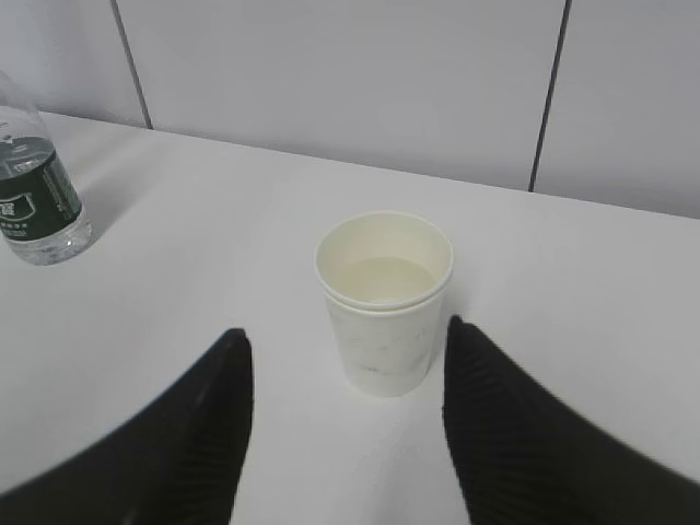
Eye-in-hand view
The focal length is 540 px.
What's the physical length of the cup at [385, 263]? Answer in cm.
close to 10.0 centimetres

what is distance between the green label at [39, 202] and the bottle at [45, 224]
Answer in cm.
Estimated: 1.8 centimetres.

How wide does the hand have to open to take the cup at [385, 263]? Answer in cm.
Somewhere near 6.2 centimetres.

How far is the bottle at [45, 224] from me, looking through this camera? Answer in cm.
About 39.7 centimetres.

